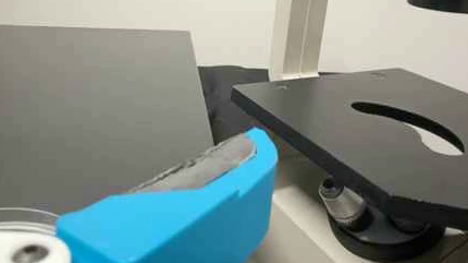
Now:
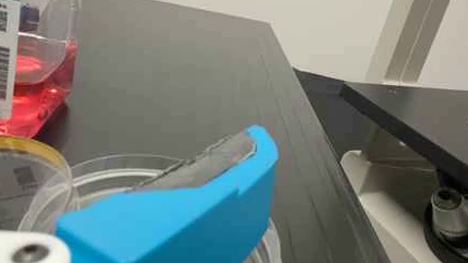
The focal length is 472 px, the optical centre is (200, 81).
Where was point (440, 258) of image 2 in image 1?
[342, 244]
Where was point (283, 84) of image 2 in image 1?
[184, 95]
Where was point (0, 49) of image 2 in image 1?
out of view
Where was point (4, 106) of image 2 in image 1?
out of view
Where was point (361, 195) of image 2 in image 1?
[274, 192]
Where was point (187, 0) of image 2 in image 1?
[123, 16]
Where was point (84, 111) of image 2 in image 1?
out of view
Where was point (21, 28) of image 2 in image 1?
out of view
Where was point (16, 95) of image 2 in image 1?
out of view
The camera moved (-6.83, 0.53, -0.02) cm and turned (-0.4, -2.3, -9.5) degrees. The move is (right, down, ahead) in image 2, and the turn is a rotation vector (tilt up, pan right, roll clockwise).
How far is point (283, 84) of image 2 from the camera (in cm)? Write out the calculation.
In image 1: (184, 95)
Lens distortion: small
Corrected for the turn = (184, 95) rotated by (0.4, 2.3, 9.5) degrees = (201, 90)
Disparity in x = 201 - 283 = -82 px
Pixels from centre = 201 - 200 = 1 px
Depth = (focal length * move right - pixels from centre * move ahead) / disparity = (472 * (-6.83) - 1 * (-0.02)) / (-82) = (-3223.76 - (-0.02)) / (-82) = -3223.74 / (-82) = 39.3 cm
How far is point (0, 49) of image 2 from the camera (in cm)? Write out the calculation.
In image 1: out of view, so can't triangulate
Depth by eye ≈ 21.0 cm
